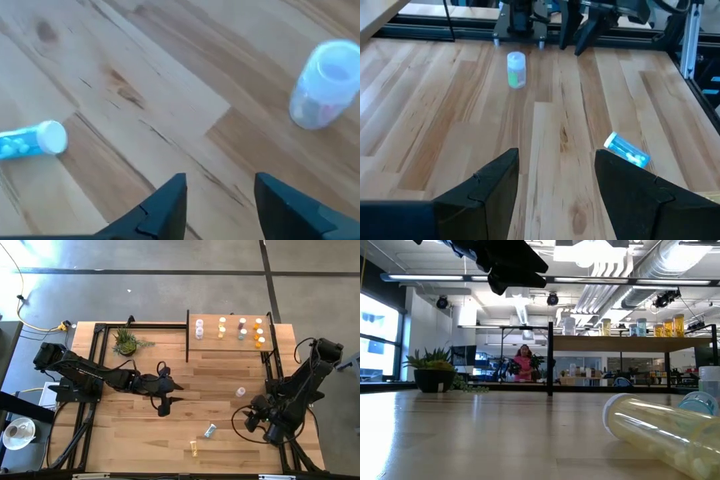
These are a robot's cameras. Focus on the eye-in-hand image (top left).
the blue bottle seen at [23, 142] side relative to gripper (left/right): left
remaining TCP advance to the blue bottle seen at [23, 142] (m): 0.09
